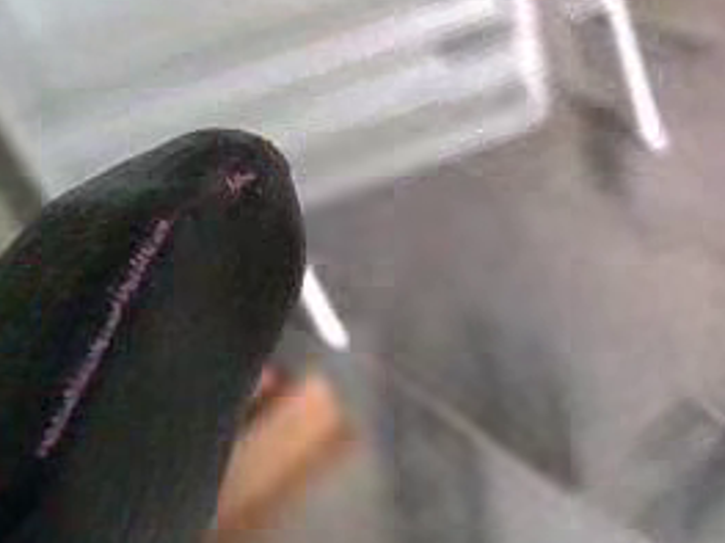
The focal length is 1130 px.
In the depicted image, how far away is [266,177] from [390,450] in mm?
962

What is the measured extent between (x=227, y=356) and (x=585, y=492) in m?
0.909

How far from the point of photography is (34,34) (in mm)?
825

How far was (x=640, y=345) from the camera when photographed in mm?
1040

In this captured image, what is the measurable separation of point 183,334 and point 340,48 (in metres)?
0.737

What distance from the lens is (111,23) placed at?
83.8cm

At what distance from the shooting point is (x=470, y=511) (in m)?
0.978

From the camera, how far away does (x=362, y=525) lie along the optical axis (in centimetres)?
100.1

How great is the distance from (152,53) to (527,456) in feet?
1.513

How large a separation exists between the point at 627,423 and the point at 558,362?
95mm

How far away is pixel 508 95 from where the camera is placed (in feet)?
2.752

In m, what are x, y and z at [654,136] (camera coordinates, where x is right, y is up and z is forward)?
(0.323, 0.147, 1.211)

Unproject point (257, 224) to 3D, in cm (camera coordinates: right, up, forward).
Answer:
(-0.8, 0.4, 9.5)

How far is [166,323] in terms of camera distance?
0.078 m

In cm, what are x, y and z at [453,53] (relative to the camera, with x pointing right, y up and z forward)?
(6.6, 15.9, 81.5)

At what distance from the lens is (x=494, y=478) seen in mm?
992

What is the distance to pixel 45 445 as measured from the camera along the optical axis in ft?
0.218
